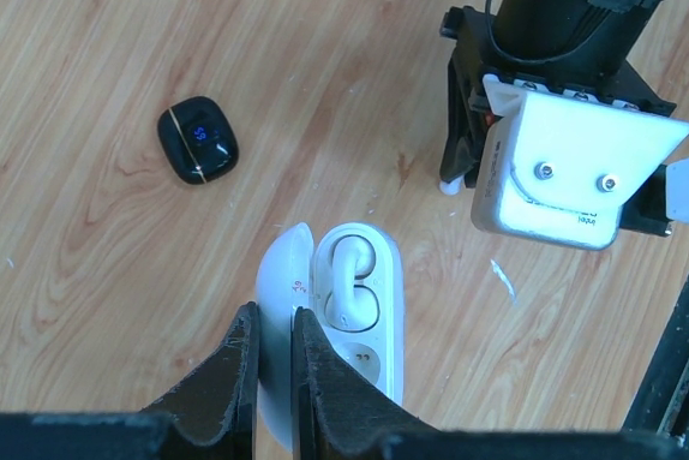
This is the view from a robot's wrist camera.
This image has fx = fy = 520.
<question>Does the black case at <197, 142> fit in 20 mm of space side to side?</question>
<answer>No</answer>
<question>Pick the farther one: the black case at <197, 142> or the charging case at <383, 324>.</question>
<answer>The black case</answer>
